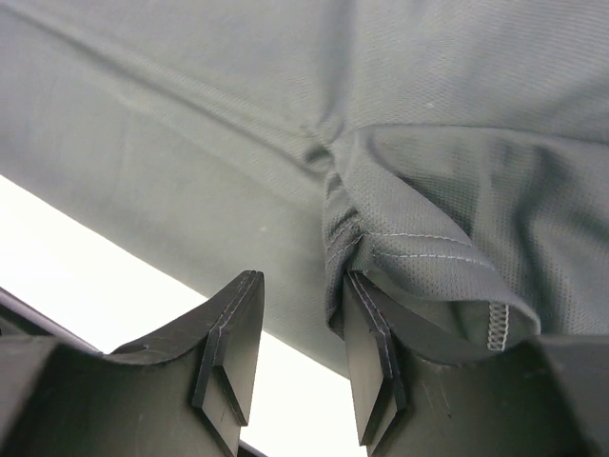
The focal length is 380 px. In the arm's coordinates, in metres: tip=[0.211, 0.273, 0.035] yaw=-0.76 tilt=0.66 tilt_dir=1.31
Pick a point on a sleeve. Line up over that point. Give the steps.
Sleeve: pixel (410, 247)
Going straight down, the gripper lands at: (318, 249)
Error right in the picture: about 0.043 m
Error up in the picture: about 0.017 m
Picture right, in the arm's axes = (cos(yaw), sin(yaw)) = (cos(-0.76), sin(-0.76)) = (0.725, -0.689)
Picture up, in the arm's axes = (-sin(yaw), cos(yaw)) = (0.689, 0.725)
Move = error right * picture right + error up * picture up = 0.043 * (0.725, -0.689) + 0.017 * (0.689, 0.725) = (0.043, -0.017) m
Target = tip + move = (0.211, 0.273) + (0.043, -0.017) = (0.254, 0.256) m
Length of the move = sqrt(0.043^2 + (-0.017)^2) = 0.046 m
Lined up before moving (within 0.02 m)? 0.046 >= 0.02, so no
